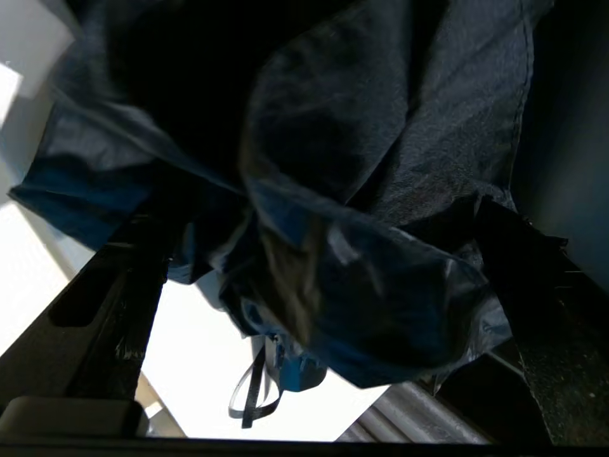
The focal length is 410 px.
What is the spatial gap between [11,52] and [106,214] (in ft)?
0.170

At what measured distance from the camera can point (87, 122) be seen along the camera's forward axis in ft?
0.398

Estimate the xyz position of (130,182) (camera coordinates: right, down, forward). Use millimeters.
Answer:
(-55, -14, 127)

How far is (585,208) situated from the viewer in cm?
37.1

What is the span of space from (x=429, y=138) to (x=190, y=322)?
14.5 centimetres

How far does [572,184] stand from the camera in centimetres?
36.9

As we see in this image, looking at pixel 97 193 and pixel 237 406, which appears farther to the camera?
pixel 237 406

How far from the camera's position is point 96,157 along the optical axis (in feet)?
0.408

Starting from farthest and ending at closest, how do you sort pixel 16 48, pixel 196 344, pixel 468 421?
pixel 468 421 → pixel 196 344 → pixel 16 48

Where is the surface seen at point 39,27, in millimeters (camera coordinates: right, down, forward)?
(-76, -57, 113)

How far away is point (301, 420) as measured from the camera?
335 millimetres

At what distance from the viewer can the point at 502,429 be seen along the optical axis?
0.619 m

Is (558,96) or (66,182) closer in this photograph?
(66,182)

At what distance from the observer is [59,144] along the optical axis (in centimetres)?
12.3

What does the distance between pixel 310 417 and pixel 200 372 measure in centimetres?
15.8

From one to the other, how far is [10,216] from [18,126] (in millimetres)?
35

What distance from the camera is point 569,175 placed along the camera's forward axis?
36.7 cm
